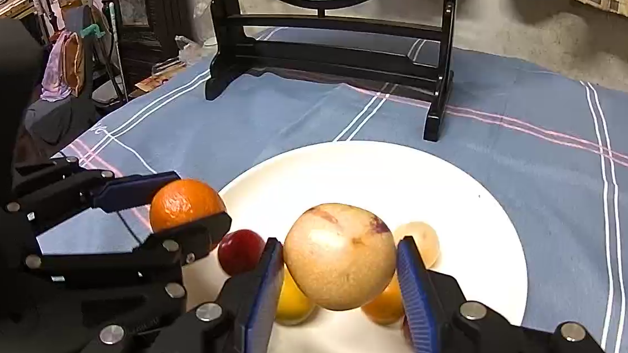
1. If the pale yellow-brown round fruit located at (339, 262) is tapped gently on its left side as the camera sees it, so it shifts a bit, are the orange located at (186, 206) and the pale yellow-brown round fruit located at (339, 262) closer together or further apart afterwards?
further apart
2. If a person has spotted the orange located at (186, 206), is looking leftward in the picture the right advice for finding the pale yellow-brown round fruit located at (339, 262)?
no
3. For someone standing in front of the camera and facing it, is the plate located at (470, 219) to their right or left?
left
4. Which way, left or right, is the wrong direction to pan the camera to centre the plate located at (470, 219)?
left
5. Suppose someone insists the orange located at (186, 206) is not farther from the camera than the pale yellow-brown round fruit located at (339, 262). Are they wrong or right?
wrong
